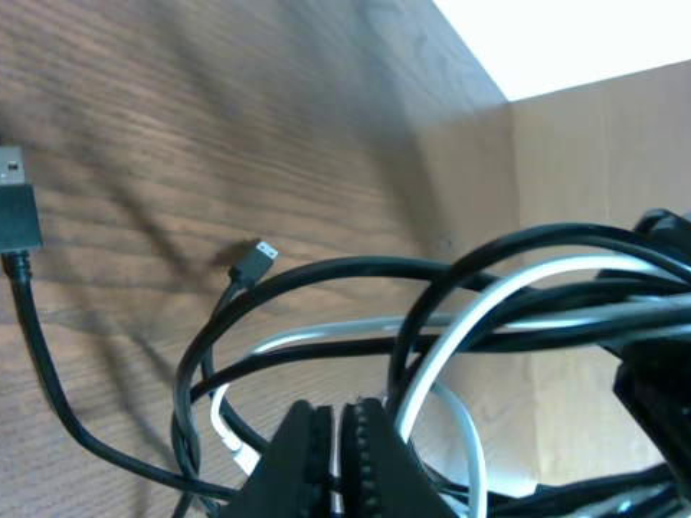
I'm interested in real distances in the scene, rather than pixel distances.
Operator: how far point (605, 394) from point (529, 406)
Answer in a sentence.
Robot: I'd say 15.3 centimeters.
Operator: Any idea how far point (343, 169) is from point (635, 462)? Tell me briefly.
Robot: 93.4 centimeters
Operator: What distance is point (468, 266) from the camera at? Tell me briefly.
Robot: Estimated at 10.2 centimeters.
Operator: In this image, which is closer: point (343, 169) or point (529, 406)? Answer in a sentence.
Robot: Point (343, 169) is in front.
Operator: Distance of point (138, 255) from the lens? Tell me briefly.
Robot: Depth: 19.7 centimeters.
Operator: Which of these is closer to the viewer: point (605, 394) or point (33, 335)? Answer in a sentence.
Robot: Point (33, 335) is nearer.
